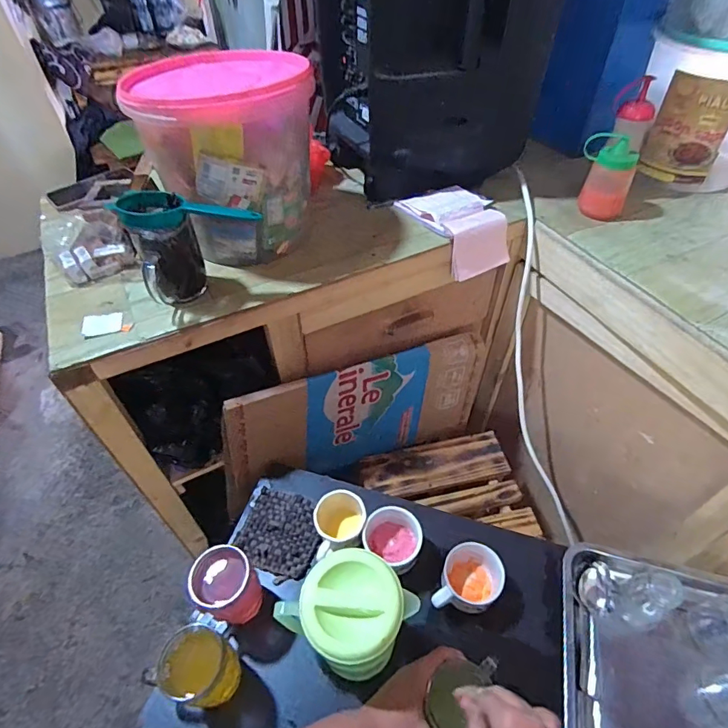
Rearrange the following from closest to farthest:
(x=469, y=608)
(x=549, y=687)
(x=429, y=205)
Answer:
(x=549, y=687) → (x=469, y=608) → (x=429, y=205)

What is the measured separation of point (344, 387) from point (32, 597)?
1324 mm

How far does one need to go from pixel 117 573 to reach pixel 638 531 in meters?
1.444

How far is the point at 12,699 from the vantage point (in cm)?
121.1

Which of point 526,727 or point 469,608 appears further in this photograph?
point 469,608

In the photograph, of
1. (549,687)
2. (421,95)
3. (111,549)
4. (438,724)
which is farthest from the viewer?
(111,549)

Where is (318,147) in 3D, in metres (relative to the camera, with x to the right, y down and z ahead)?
(-0.088, -0.418, 0.868)

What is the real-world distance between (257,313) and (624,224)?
0.637 metres

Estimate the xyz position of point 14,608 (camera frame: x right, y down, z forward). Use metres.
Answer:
(-1.058, 0.740, 1.361)

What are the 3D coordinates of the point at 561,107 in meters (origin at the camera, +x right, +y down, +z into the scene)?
(0.395, -0.513, 0.899)

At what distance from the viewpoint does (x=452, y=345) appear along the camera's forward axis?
88.8cm

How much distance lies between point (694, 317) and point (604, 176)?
28.8 cm

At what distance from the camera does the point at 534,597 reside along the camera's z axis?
659 millimetres

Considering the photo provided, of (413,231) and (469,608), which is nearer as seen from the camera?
(469,608)

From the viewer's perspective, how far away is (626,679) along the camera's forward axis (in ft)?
1.925

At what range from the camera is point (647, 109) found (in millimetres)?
738

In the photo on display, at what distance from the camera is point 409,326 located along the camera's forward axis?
859 millimetres

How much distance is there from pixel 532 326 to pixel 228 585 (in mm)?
705

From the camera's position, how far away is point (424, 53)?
66.5cm

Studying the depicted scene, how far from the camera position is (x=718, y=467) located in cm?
67.4

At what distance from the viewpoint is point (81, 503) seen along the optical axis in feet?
5.112

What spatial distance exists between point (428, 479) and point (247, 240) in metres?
0.567

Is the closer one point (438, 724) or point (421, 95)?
point (438, 724)
